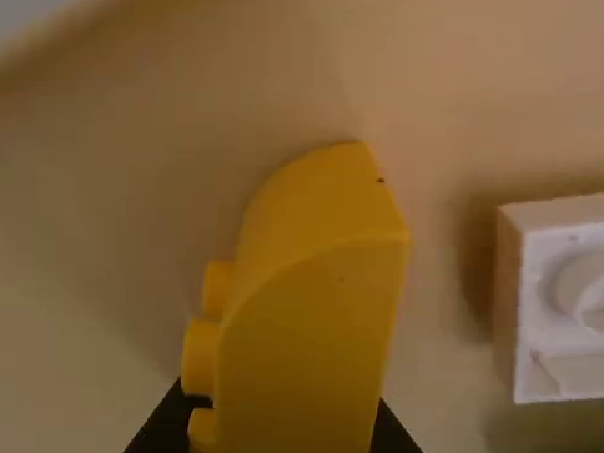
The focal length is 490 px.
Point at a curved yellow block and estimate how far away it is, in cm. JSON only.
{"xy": [312, 295], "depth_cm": 5.0}
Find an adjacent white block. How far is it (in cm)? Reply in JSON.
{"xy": [575, 256], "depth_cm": 7.2}
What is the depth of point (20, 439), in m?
0.12
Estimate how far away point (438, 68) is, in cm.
7.2
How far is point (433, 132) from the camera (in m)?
0.08
